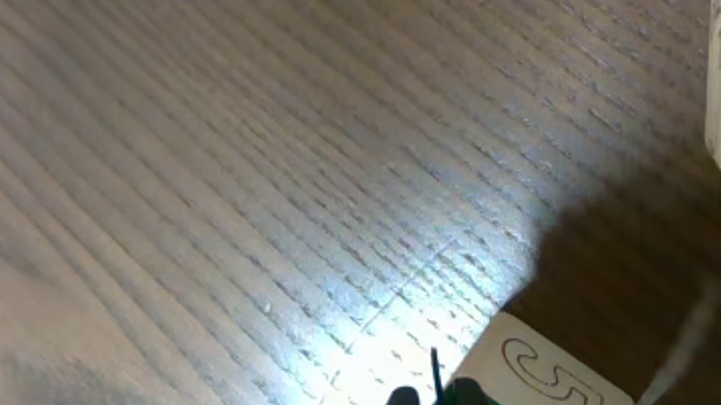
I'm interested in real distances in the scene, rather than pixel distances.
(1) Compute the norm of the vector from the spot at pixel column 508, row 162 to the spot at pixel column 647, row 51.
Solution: 3.0 centimetres
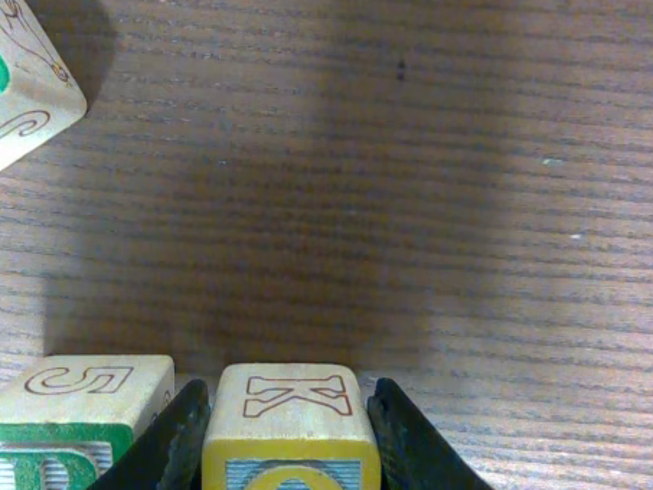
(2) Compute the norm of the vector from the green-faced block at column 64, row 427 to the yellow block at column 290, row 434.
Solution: 3.7 centimetres
